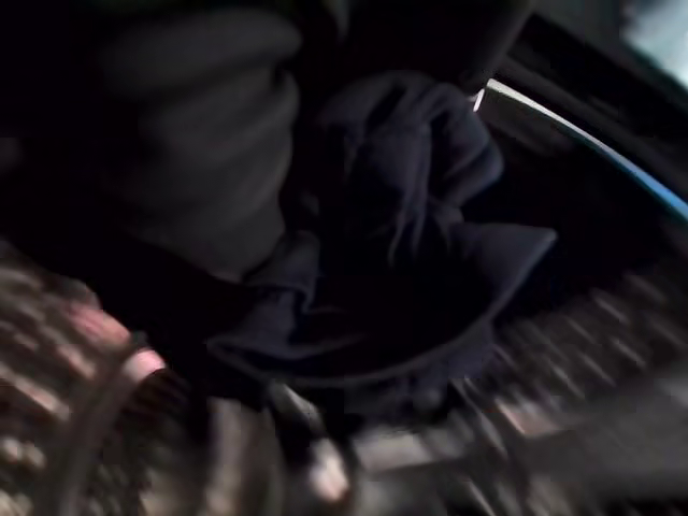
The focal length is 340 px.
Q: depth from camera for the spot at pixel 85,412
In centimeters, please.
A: about 13.1 cm
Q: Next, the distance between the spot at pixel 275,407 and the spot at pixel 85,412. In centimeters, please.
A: about 7.3 cm
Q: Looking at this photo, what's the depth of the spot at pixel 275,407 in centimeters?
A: about 13.3 cm
